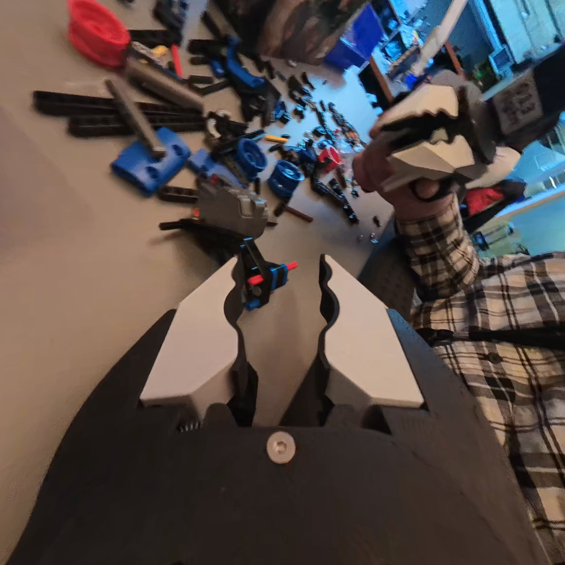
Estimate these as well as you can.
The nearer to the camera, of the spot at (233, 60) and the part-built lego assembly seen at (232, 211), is the part-built lego assembly seen at (232, 211).
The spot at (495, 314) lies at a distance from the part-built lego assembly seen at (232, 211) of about 33.0cm.
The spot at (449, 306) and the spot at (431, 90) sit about 26.1cm from each other.
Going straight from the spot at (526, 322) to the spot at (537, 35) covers 712.0cm.
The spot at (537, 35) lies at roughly 410.5cm from the camera.
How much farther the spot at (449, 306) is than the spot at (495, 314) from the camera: 4.3cm.
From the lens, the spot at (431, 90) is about 18.0cm away.
